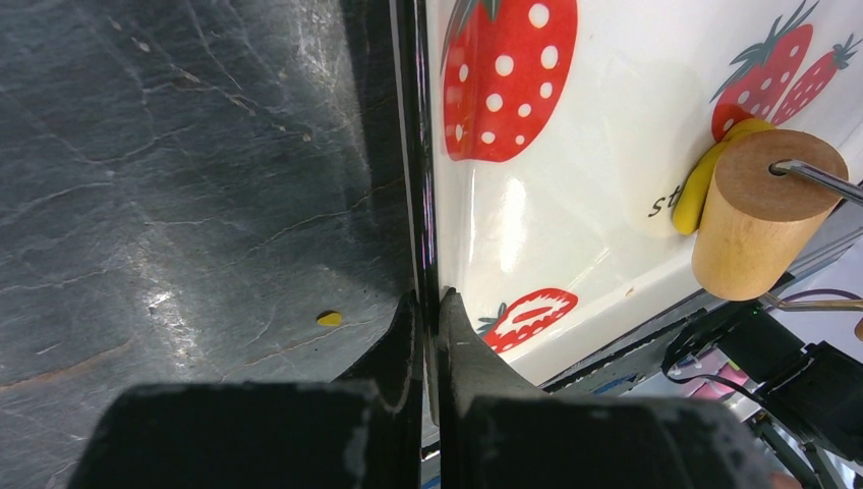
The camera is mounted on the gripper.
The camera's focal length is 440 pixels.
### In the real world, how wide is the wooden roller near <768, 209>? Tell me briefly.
Roughly 0.043 meters.

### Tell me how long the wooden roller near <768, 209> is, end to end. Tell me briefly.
Looks like 0.079 meters.

